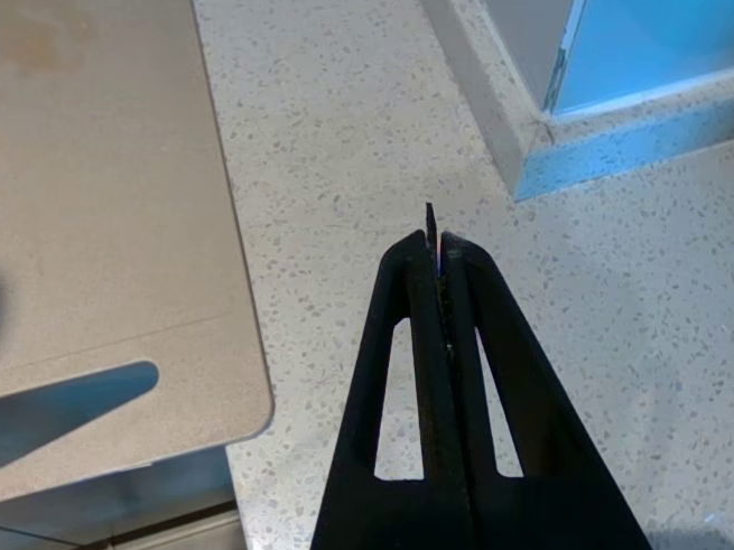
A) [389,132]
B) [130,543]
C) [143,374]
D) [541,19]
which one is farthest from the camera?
[130,543]

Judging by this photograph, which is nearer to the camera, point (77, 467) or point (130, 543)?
point (77, 467)

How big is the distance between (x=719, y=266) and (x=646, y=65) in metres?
0.108

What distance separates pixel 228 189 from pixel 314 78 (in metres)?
0.086

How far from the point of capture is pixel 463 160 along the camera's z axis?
390mm

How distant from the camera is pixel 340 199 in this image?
383mm

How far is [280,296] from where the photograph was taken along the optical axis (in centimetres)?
36.1

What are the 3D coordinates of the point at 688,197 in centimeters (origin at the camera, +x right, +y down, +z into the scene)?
(16.9, -4.0, 37.5)

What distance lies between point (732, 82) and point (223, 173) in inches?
10.34

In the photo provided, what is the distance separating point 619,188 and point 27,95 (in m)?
0.338

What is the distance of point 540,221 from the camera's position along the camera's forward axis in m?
0.373

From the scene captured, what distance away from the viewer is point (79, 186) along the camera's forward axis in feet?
1.285

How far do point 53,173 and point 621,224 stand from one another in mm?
306

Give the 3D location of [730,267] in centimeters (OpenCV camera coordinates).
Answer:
(18.2, -0.4, 35.7)

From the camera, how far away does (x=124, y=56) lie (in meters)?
0.427

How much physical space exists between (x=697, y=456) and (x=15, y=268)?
0.346 metres

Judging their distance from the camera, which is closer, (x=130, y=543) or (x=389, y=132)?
(x=389, y=132)

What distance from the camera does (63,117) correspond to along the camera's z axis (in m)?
0.411

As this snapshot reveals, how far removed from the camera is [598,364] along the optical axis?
34.0cm

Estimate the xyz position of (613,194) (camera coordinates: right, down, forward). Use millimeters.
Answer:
(130, -42, 378)

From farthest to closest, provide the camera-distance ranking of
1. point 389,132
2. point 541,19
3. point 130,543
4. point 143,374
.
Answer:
point 130,543
point 389,132
point 143,374
point 541,19

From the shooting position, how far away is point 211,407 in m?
0.337

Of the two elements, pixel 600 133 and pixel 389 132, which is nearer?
pixel 600 133
